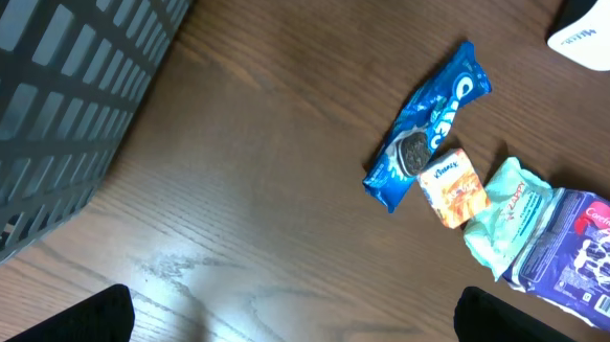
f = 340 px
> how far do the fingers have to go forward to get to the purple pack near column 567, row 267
20.6cm
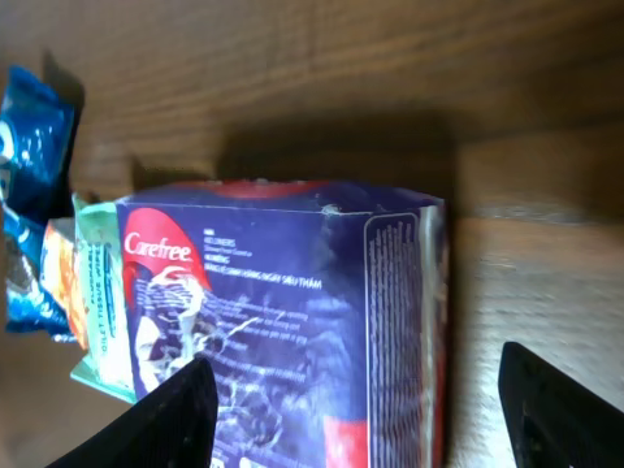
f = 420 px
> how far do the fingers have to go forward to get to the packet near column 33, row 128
19.6cm
